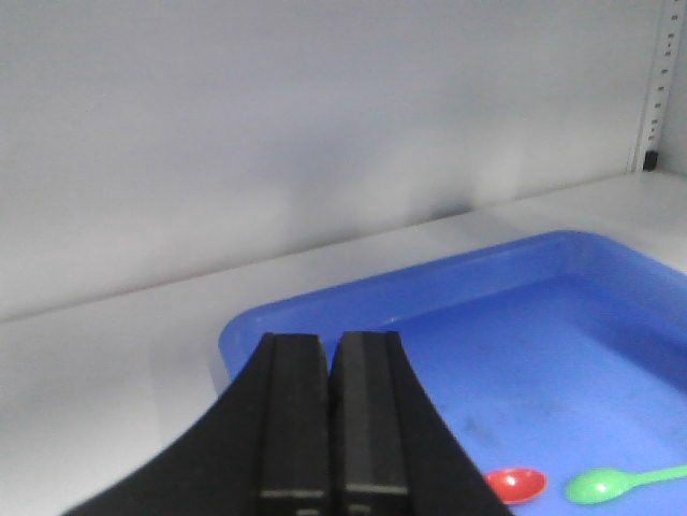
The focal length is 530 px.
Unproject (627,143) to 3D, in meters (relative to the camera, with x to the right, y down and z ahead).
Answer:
(0.367, -0.112, 0.663)

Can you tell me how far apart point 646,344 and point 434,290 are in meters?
0.146

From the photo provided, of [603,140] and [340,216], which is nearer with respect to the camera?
[340,216]

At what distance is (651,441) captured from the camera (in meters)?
0.290

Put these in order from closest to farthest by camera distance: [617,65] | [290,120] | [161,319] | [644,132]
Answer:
1. [161,319]
2. [290,120]
3. [617,65]
4. [644,132]

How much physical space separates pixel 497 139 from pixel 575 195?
0.128m

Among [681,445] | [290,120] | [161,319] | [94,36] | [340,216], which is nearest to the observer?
[681,445]

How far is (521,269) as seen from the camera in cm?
43.7

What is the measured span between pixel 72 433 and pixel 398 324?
0.226 metres

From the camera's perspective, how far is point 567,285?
437 millimetres

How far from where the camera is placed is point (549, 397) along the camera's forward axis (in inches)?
12.73

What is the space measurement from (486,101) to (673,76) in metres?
0.268

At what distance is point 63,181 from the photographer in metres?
0.420

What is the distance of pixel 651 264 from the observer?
406 millimetres

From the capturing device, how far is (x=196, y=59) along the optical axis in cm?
42.7

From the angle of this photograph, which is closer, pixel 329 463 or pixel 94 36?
pixel 329 463

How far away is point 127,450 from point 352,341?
10.04 inches

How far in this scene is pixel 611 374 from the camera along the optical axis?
0.340 metres

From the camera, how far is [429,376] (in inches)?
13.50

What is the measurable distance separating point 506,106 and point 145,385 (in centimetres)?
44.4

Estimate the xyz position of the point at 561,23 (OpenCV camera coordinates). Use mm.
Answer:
(239, -218, 555)

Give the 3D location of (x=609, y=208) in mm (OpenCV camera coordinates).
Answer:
(305, -28, 587)

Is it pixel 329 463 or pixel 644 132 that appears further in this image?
pixel 644 132
